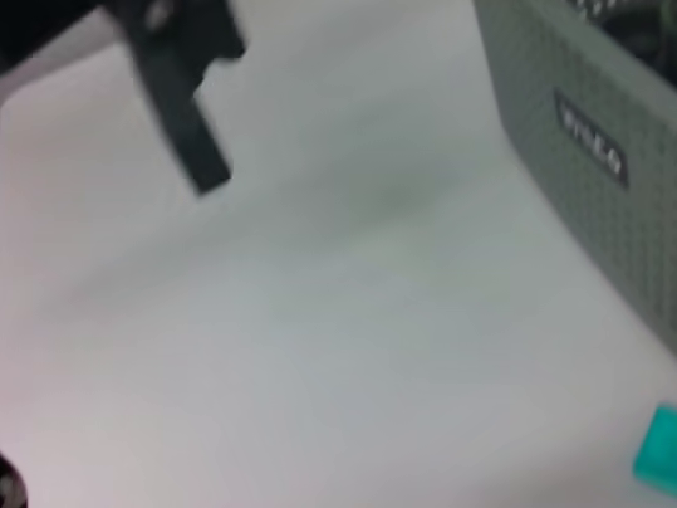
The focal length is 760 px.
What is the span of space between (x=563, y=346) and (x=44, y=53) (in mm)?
592

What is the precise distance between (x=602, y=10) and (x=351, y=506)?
13.17 inches

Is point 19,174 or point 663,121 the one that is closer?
point 663,121

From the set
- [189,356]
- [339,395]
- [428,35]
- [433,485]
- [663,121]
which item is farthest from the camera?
[428,35]

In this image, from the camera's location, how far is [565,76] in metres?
0.296

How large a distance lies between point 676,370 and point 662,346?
13 millimetres

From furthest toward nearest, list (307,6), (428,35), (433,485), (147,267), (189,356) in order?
(307,6) > (428,35) > (147,267) > (189,356) > (433,485)

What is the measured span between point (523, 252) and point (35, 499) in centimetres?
28.5

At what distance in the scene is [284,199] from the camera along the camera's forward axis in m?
0.496

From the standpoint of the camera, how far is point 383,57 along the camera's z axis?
0.566 metres

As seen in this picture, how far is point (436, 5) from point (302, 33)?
11.3 cm

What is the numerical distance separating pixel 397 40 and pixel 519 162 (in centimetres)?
17.7

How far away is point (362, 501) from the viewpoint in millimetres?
343

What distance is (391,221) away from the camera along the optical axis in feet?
1.481

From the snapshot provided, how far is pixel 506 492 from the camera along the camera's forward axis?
0.325 m

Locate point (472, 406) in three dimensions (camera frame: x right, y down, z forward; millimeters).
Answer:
(63, 71, 355)

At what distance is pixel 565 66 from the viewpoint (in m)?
0.292

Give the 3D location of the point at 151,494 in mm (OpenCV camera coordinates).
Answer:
(-92, 118, 383)

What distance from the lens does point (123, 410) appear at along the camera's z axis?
1.389ft

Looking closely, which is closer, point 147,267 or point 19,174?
point 147,267

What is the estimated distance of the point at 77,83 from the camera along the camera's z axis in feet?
2.259

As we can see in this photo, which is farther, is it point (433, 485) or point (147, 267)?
point (147, 267)

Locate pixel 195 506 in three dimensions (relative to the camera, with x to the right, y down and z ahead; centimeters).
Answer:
(-6.8, 12.0, 37.0)
